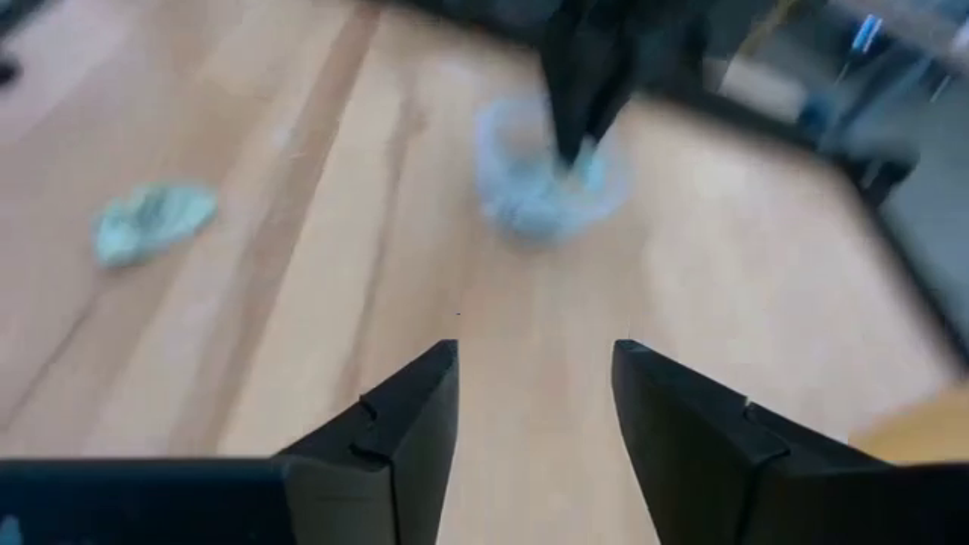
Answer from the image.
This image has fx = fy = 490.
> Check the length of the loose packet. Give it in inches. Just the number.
2.3
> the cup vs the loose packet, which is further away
cup
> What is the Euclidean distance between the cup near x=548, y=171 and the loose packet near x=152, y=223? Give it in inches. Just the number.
8.8
